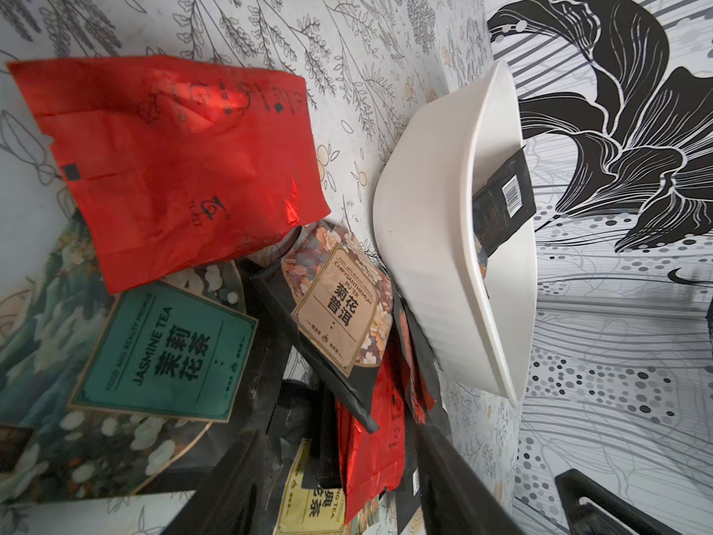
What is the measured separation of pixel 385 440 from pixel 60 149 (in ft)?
0.540

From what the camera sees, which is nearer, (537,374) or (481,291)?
(481,291)

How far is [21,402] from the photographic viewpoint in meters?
0.066

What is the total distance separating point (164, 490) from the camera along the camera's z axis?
0.302 ft

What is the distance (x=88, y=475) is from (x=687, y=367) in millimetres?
974

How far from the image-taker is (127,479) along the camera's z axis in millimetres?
84

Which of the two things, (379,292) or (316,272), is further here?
(379,292)

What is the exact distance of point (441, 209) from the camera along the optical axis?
0.514 feet

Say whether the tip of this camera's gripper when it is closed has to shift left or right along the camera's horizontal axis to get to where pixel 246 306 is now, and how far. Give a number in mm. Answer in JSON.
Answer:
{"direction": "left", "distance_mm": 38}

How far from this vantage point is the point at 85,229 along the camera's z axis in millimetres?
78

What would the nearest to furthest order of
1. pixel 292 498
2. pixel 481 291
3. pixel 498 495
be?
1. pixel 292 498
2. pixel 481 291
3. pixel 498 495

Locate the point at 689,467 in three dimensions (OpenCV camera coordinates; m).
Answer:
(0.615, 0.348, 0.602)

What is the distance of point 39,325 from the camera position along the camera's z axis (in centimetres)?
6.9

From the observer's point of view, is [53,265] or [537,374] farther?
[537,374]

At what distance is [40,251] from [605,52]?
23.56 inches

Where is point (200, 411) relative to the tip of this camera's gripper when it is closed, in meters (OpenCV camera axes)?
(-0.047, -0.004, 0.005)

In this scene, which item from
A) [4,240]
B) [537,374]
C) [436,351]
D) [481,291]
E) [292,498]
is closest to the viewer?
[4,240]

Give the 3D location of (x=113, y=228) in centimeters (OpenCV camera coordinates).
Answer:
(-6.6, -1.0, 7.7)

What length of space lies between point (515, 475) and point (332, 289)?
0.709m

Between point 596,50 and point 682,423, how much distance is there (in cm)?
67.5

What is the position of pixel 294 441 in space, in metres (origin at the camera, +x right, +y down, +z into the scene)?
(-0.029, 0.074, 0.136)

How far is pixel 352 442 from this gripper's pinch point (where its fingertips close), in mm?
47

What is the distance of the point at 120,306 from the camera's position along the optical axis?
83 mm

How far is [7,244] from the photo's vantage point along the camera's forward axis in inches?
2.66

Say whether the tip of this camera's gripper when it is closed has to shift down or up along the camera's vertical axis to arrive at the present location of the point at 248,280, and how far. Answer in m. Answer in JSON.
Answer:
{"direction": "up", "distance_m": 0.046}

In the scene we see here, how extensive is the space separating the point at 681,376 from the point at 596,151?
49.7cm

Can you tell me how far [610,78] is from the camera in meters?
0.444
